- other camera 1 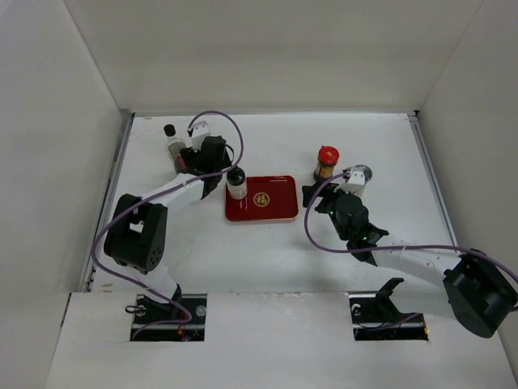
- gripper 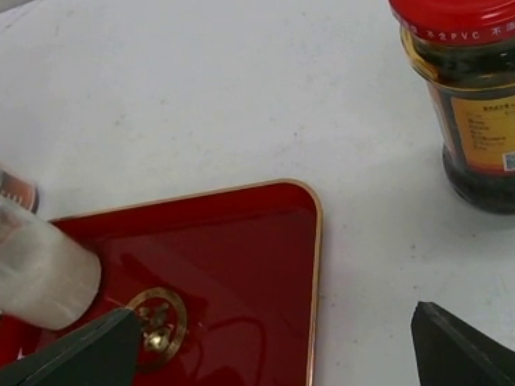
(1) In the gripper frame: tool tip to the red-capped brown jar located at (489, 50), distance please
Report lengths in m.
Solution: 0.113 m
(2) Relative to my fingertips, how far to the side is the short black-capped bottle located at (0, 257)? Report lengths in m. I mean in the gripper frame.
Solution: 0.160 m to the left
